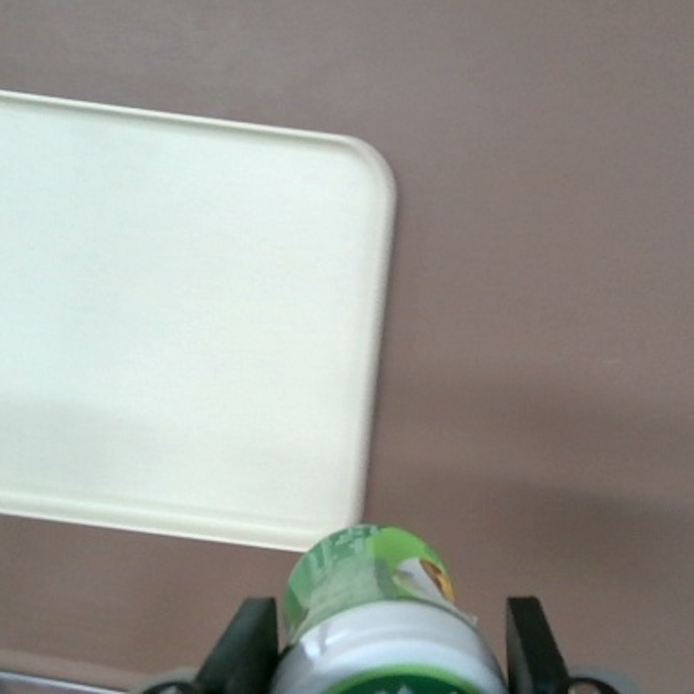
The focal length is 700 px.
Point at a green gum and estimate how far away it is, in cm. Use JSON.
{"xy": [374, 669], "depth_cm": 12.9}
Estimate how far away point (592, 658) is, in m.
0.498
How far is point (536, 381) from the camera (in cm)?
45.0
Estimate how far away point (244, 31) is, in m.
0.402
